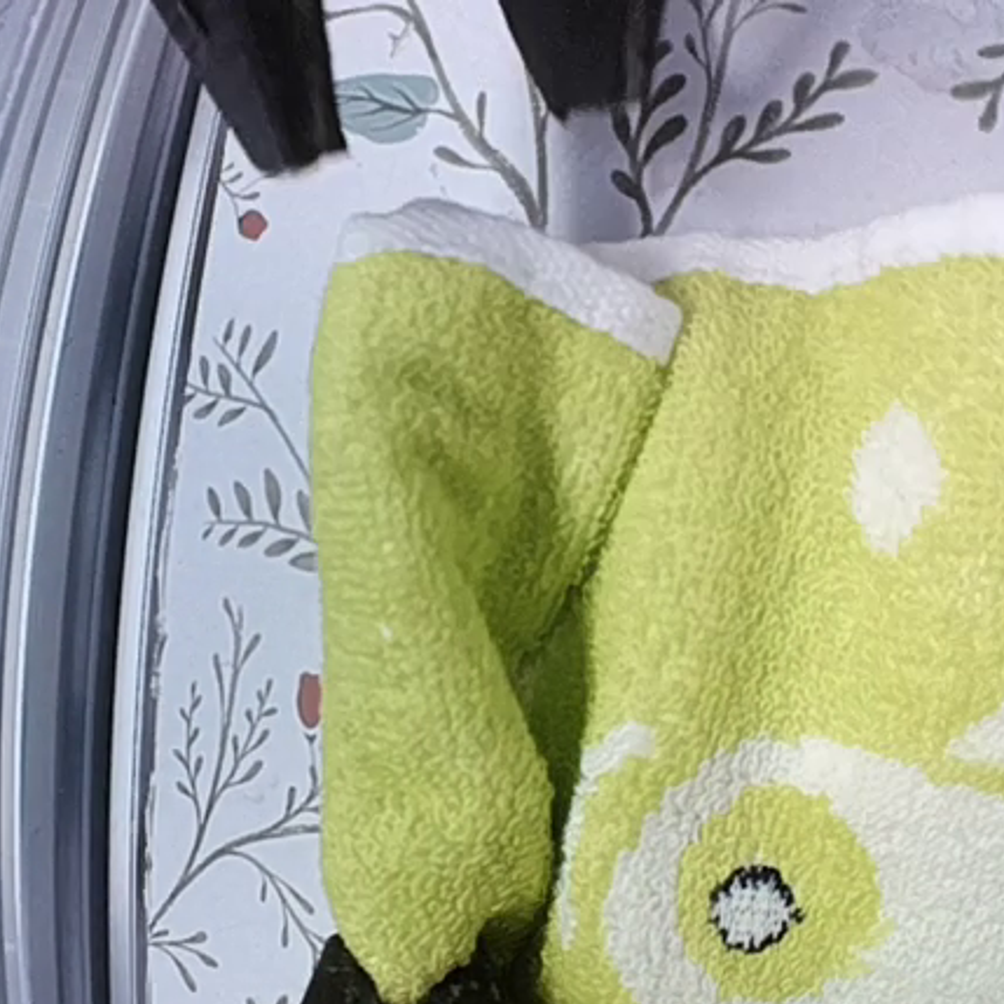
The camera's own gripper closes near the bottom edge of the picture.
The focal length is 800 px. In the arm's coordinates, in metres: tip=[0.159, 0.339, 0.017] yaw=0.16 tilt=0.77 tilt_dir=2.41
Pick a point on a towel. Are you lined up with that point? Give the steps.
Towel: at (733, 548)
Spot straight below the gripper: (450, 938)
Error right in the picture: about 0.042 m
Error up in the picture: about 0.050 m
Picture right, in the arm's axes = (cos(yaw), sin(yaw)) = (cos(0.16), sin(0.16)) = (0.987, 0.159)
Picture up, in the arm's axes = (-sin(yaw), cos(yaw)) = (-0.159, 0.987)
Move = error right * picture right + error up * picture up = 0.042 * (0.987, 0.159) + 0.050 * (-0.159, 0.987) = (0.034, 0.056) m
Goal = tip + move = (0.159, 0.339) + (0.034, 0.056) = (0.193, 0.395) m
Length of the move = sqrt(0.034^2 + 0.056^2) = 0.066 m
Lined up (within 0.02 m)? 0.066 >= 0.02, so no
